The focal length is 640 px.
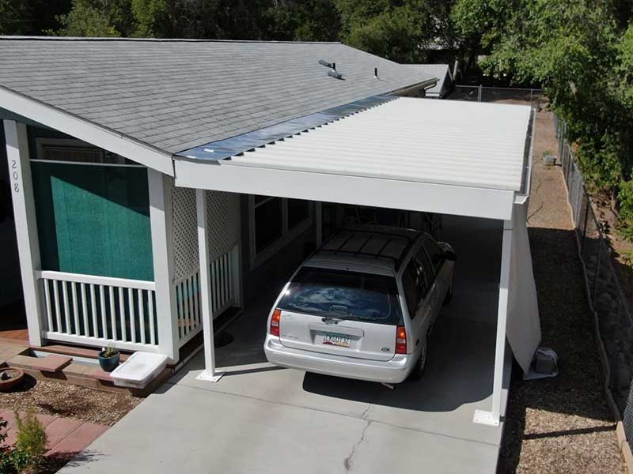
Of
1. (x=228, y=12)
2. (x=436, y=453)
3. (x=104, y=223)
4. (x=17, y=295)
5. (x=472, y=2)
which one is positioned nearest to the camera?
(x=436, y=453)

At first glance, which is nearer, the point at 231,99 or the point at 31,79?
the point at 31,79

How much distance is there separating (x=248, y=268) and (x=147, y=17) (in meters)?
36.1

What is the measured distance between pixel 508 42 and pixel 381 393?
54.3ft

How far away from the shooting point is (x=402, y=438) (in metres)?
6.65

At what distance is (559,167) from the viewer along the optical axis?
24.8 m

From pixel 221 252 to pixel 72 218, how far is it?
2.03 metres

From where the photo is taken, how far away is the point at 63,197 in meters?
7.83

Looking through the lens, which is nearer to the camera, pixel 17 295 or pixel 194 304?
pixel 194 304

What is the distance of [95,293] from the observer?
8.09 m

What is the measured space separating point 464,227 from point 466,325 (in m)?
6.47

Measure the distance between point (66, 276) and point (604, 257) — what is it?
29.2ft

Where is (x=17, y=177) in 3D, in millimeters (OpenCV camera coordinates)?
(-3577, -715, 7723)

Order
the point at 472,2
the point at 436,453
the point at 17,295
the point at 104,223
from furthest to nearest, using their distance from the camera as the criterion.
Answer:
1. the point at 472,2
2. the point at 17,295
3. the point at 104,223
4. the point at 436,453

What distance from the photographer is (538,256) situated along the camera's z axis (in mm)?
13914

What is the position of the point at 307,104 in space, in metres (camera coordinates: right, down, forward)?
(-0.16, -2.32, 11.28)

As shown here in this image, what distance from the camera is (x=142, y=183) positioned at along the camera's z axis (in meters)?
7.52

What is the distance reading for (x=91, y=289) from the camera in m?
7.93

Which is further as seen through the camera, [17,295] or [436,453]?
[17,295]

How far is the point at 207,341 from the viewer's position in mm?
7773

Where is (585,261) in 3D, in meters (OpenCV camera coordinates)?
(5.56, 0.52, 13.35)

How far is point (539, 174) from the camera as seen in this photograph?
76.9ft

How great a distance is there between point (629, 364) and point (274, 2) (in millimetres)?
48066
